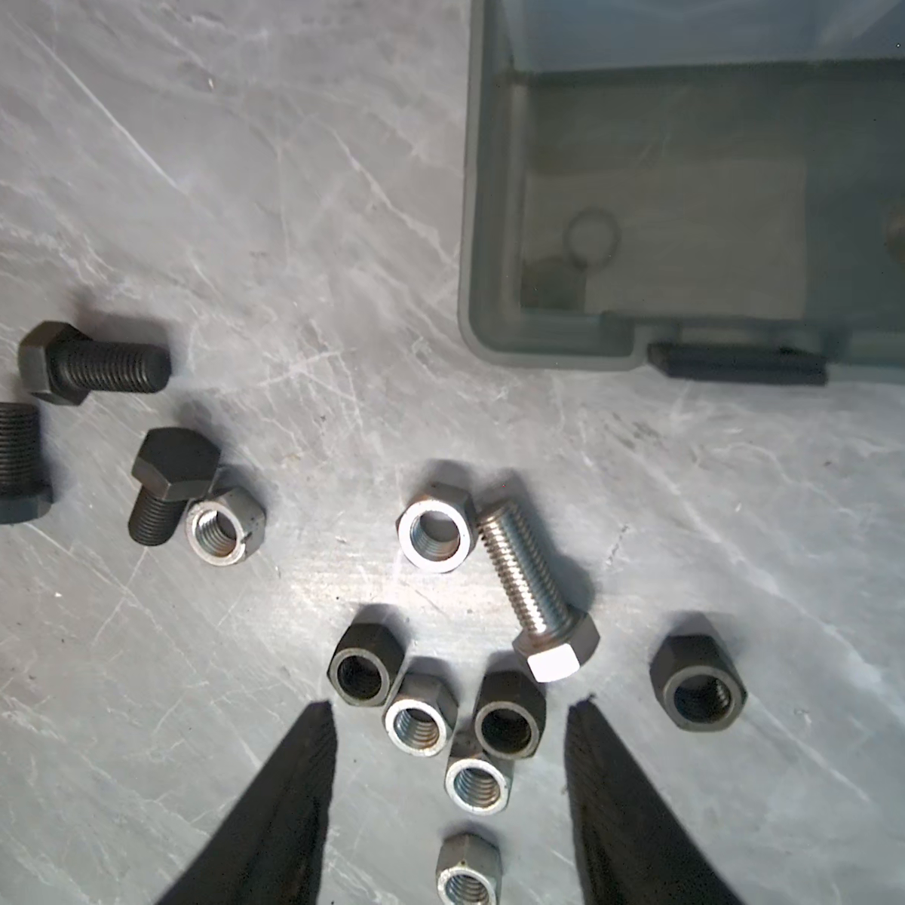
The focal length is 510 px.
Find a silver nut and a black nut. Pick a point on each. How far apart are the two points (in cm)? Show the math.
Silver nut: pixel (433, 526), depth ≈ 17.3 cm
Black nut: pixel (700, 689), depth ≈ 16.2 cm
Gap across the image ≈ 9.8 cm
Depth gap = 17.3 - 16.2 = 1.1 cm
Total distance = √(gap across the image² + depth gap²) = √(9.8² + 1.1²) = 9.9 cm
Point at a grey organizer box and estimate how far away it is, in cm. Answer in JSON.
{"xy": [775, 190], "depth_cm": 13.1}
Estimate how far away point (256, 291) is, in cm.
16.7
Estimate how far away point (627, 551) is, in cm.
16.4
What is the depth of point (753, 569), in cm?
15.7
